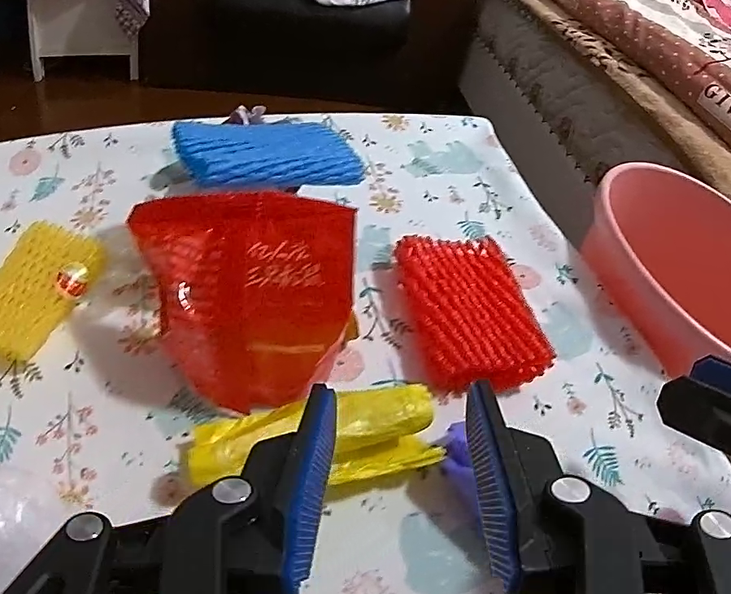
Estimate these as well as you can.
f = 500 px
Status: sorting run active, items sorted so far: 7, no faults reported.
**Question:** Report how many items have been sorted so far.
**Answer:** So far, 7 items have been sorted.

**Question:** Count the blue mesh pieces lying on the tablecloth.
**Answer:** Just one

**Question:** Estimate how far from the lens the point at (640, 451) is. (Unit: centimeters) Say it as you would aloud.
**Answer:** Twenty-two centimetres.

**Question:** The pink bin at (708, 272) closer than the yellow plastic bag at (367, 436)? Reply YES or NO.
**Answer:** NO.

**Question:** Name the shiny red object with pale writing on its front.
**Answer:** A red plastic pouch

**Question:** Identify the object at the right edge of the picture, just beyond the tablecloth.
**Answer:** It is a pink plastic basin.

